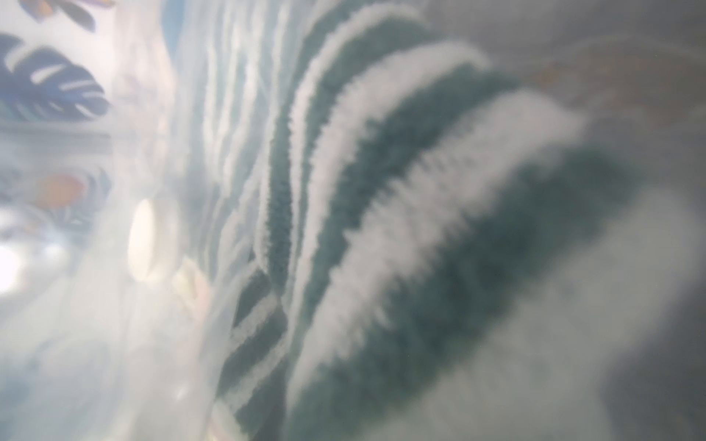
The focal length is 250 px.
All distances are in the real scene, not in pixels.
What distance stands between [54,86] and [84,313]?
0.427m

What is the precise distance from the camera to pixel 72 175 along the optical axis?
0.578 m

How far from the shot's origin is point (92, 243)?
0.560 metres

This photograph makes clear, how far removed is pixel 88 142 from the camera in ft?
2.019

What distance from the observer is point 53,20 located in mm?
390

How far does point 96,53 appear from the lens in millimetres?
451

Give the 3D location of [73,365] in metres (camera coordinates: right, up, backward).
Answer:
(-0.529, -0.273, -0.484)

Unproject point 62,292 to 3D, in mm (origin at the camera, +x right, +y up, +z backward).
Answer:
(-577, -146, -508)

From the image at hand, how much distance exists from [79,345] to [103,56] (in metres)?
0.530

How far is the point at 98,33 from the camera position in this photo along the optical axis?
0.424 metres

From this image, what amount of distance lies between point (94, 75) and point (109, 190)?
0.826 feet

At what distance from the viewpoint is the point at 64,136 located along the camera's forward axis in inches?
23.12

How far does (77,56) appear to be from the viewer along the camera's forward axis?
44.5 centimetres

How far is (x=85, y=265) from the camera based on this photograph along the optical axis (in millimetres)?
541

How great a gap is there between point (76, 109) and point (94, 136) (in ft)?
0.303

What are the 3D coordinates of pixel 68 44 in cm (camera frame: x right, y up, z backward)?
(-47.4, 27.7, -42.5)

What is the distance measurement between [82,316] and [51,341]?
0.053m
